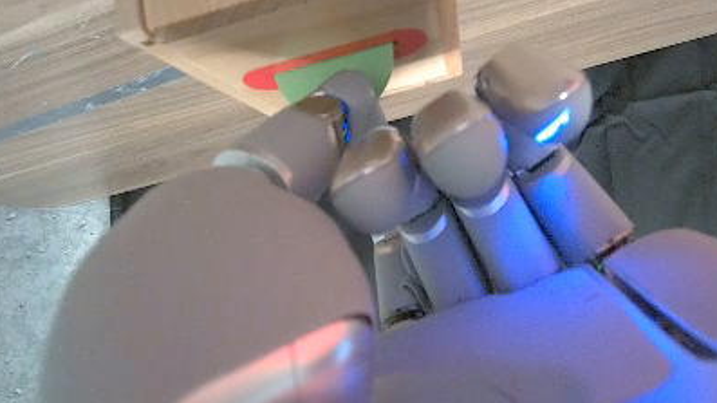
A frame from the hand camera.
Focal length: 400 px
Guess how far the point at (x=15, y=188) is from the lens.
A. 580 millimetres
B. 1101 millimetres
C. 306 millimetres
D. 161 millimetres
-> A
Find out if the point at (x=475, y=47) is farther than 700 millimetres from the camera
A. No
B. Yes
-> A
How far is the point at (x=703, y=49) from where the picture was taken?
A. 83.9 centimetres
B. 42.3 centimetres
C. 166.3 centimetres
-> B
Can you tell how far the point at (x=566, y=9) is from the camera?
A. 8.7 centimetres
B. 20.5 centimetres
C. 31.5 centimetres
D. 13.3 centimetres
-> C
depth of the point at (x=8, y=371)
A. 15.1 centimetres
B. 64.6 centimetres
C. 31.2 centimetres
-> B
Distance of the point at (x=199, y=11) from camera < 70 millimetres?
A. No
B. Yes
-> A
